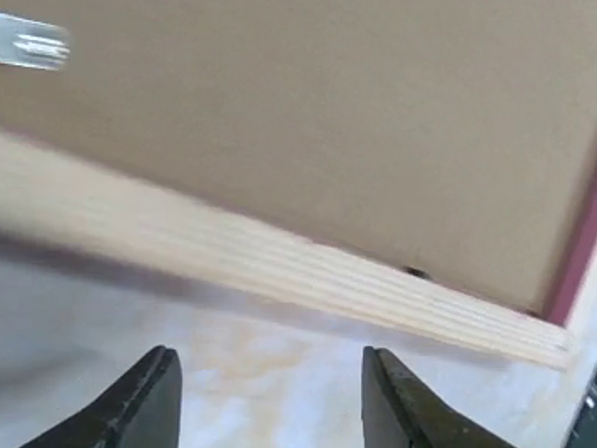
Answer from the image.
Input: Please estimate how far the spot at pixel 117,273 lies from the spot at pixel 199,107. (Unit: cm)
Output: 3.9 cm
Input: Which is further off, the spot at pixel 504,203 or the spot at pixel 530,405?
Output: the spot at pixel 530,405
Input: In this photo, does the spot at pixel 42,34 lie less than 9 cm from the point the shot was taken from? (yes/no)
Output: no
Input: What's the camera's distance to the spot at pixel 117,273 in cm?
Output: 15.4 cm
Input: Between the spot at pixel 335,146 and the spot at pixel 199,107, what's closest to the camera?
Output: the spot at pixel 199,107
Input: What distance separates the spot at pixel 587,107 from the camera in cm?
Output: 25.2 cm
